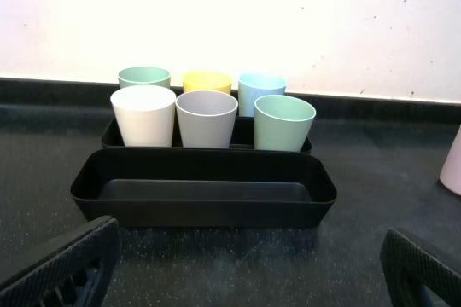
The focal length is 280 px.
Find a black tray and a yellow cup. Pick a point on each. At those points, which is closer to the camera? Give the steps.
Black tray: at (158, 187), depth ≈ 34.1 cm
Yellow cup: at (200, 80), depth ≈ 45.9 cm
Comparison: 34.1 < 45.9
Closer to the camera: black tray
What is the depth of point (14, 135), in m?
0.415
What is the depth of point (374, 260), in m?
0.278
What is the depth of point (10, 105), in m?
0.487
